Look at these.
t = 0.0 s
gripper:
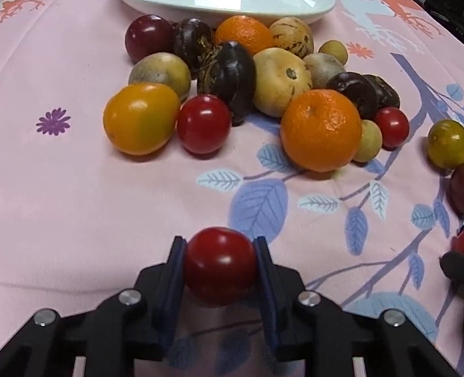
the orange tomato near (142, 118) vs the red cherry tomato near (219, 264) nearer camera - the red cherry tomato
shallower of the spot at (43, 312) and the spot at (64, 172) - the spot at (43, 312)
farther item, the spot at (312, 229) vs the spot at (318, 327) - the spot at (312, 229)
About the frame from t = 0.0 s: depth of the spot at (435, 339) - 0.113 m
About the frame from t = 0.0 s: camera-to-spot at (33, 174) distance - 0.136 m
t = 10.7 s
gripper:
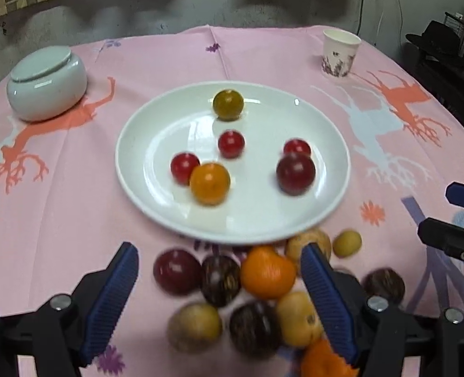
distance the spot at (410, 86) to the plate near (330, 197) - 0.400 m
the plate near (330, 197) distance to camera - 0.271 m
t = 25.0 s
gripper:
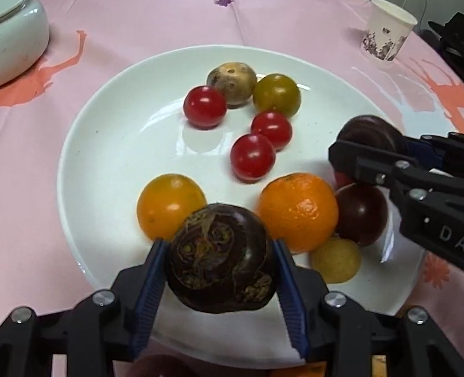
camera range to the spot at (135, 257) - 0.152 m
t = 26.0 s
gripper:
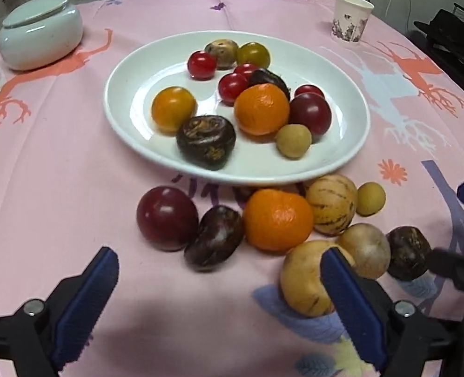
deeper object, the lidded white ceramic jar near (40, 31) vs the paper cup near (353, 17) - the paper cup
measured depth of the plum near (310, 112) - 0.226 m
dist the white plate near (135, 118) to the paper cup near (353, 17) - 0.388 m
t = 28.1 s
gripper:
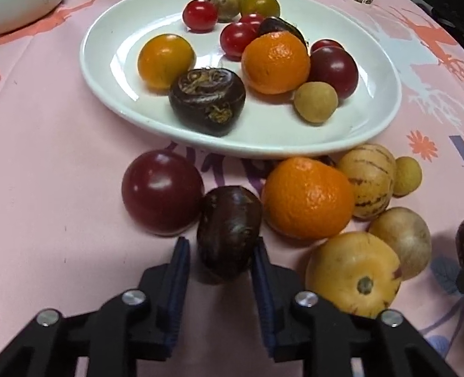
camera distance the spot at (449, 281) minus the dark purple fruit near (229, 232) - 0.031 m
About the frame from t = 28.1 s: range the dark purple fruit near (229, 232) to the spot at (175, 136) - 0.052 m
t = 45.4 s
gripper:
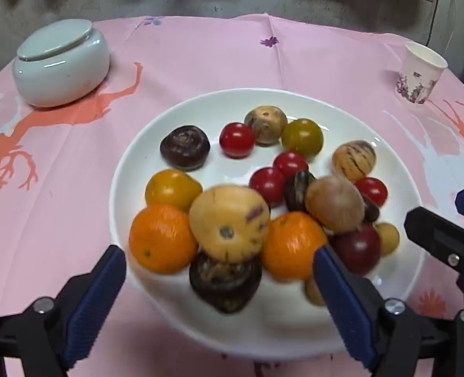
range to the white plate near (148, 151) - 0.239 m
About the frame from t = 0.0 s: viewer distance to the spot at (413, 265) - 0.137 m
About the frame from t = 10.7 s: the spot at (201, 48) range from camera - 0.511 m
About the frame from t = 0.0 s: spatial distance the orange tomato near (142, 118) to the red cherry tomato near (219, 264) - 0.080 m
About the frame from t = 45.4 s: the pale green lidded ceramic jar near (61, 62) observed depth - 0.266 m
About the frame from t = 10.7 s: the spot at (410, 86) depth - 0.476 m
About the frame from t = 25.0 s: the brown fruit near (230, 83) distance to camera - 0.215 m
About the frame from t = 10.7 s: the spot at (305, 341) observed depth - 0.183 m
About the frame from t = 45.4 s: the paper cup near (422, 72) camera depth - 0.306 m
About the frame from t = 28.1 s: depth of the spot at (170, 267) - 0.099 m
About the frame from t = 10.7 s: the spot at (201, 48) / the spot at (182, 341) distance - 0.506 m
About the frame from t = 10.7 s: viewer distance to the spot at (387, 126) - 0.390 m
